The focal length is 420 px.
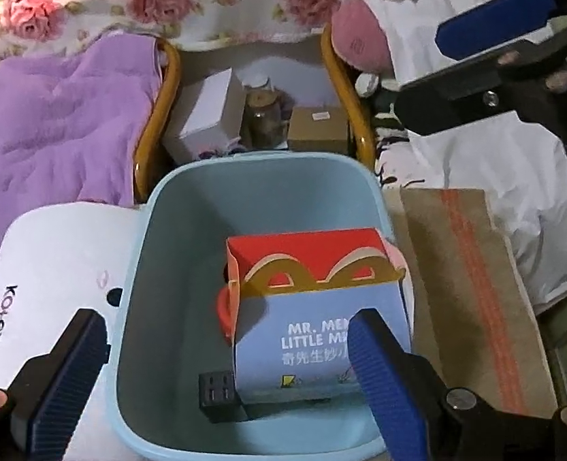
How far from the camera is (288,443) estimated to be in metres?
0.410

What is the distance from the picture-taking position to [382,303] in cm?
30.4

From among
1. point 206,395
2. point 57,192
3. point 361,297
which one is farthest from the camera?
point 57,192

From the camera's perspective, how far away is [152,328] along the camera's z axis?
40.7 centimetres

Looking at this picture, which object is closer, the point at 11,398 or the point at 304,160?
the point at 11,398

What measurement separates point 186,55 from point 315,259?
3.181 ft

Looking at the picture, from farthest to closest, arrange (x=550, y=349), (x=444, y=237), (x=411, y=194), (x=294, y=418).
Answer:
(x=550, y=349), (x=411, y=194), (x=444, y=237), (x=294, y=418)

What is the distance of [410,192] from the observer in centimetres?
63.6

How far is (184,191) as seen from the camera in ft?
1.594

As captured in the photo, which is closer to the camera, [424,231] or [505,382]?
[505,382]

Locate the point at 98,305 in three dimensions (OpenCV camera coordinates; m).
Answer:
(-0.220, 0.093, 0.463)

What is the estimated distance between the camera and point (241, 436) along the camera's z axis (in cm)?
41.5

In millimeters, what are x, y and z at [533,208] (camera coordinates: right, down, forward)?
(503, -34, 729)

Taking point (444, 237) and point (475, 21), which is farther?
point (444, 237)

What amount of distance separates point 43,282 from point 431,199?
0.571 meters

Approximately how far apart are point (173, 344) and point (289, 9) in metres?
0.921

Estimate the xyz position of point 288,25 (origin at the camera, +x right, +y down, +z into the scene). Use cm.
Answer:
(2.8, -55.7, 105.0)

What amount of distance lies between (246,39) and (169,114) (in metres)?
0.363

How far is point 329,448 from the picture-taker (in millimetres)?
403

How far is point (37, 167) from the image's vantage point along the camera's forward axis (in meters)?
0.844

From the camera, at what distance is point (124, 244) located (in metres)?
0.514

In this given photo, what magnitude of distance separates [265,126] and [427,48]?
19.58 inches

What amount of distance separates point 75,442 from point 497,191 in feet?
2.595
